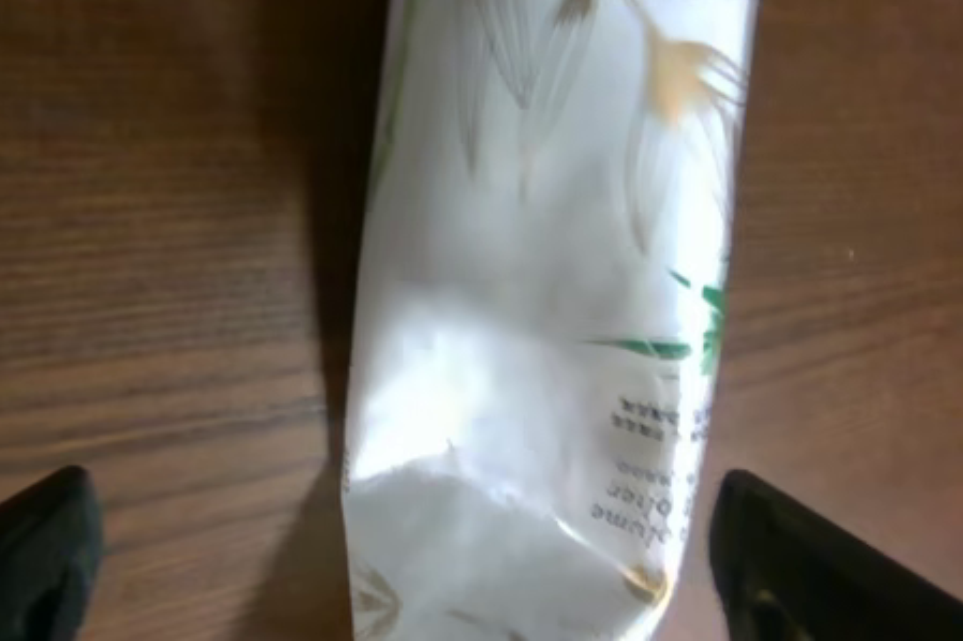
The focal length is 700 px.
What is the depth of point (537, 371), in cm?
10.8
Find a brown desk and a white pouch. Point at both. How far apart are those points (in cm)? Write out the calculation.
Brown desk: pixel (18, 125), depth ≈ 10.0 cm
White pouch: pixel (552, 299), depth ≈ 10.2 cm
Difference in the image plane ≈ 8.2 cm
Depth difference = 10.2 − 10.0 = 0.2 cm
Distance = √(difference in the image plane² + depth difference²) = √(8.2² + 0.2²) = 8.2 cm
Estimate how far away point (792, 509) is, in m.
0.08
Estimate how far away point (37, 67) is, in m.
0.10
